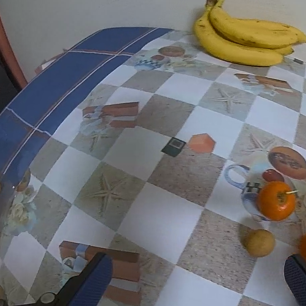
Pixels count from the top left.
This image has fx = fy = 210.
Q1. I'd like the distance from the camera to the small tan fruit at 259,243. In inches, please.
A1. 5.6 in

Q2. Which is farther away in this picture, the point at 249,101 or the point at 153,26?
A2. The point at 153,26

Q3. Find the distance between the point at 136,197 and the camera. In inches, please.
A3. 8.3 in

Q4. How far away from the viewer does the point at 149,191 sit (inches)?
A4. 8.3 in

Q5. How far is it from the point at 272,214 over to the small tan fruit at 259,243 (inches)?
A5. 1.2 in

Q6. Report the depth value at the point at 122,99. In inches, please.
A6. 12.0 in

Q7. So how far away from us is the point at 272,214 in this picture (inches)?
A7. 6.1 in

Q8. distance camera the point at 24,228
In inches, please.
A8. 8.5 in

